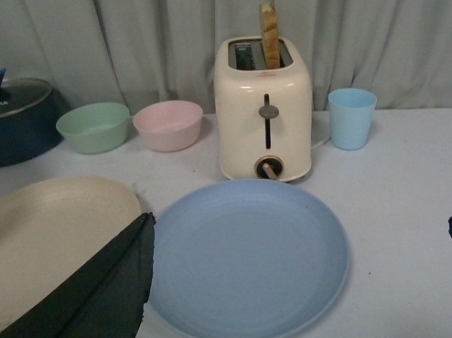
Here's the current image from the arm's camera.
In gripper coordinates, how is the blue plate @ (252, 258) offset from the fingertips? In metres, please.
In gripper coordinates, the offset from the fingertips to the blue plate is 0.017 meters to the left, 0.256 meters down and 0.206 meters forward.
